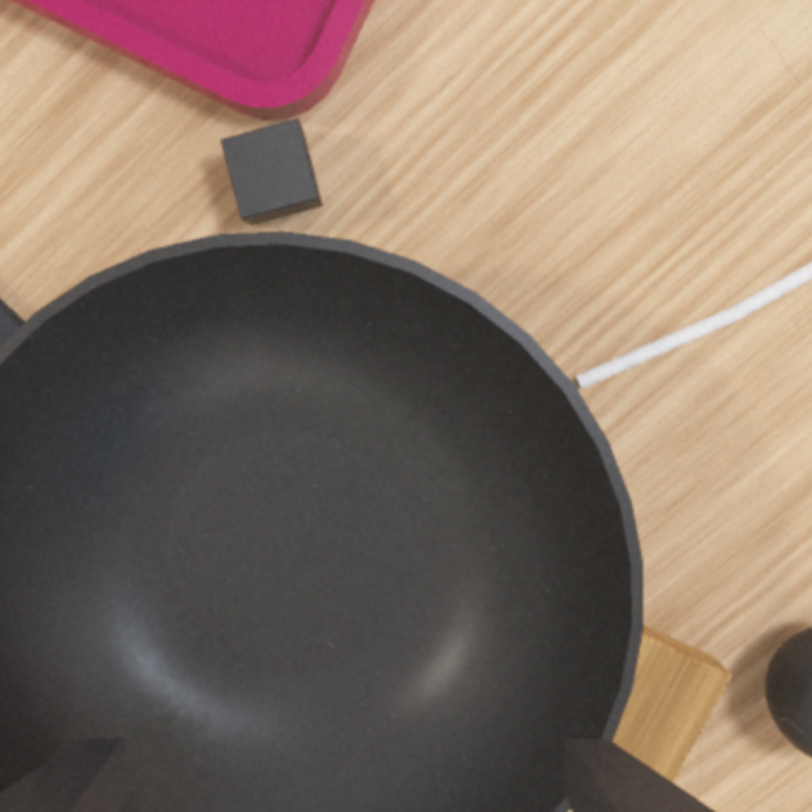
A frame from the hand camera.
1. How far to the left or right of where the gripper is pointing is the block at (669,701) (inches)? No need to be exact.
Right by 4 inches.
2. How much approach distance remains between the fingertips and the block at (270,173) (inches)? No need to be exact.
6 inches.
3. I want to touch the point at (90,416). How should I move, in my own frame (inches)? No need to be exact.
Left by 3 inches, then up by 1 inch, then forward by 6 inches.
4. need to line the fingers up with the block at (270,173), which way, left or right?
Left.
